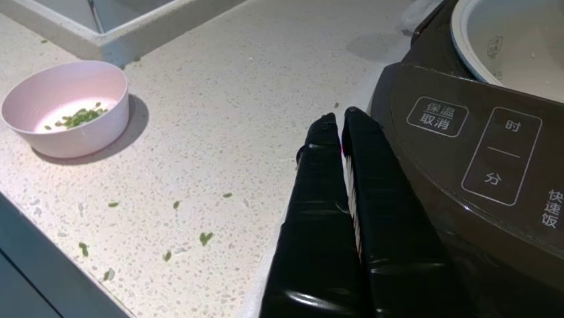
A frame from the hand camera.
**Question:** Now determine: the spot at (23,131) or the spot at (99,266), which is farther from the camera?
**Answer:** The spot at (23,131).

**Question:** Now determine: the spot at (159,25) or the spot at (114,267), which is farther from the camera?
**Answer:** The spot at (159,25).

**Question:** Now determine: the spot at (546,270) or the spot at (183,9), which is farther from the camera?
**Answer:** The spot at (183,9).

**Question:** the depth at the spot at (224,37)? A rough figure will do.
**Answer:** 60 cm.

